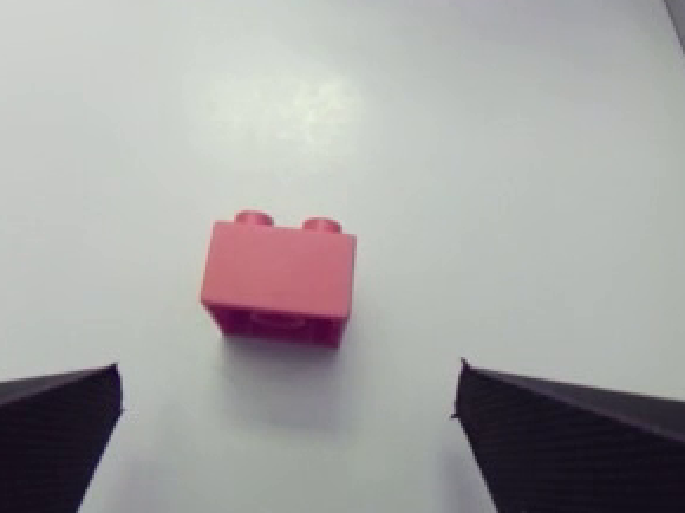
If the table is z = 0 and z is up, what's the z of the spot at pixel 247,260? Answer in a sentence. It's 3.1 centimetres up.
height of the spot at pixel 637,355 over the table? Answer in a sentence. It's 0.0 centimetres up.
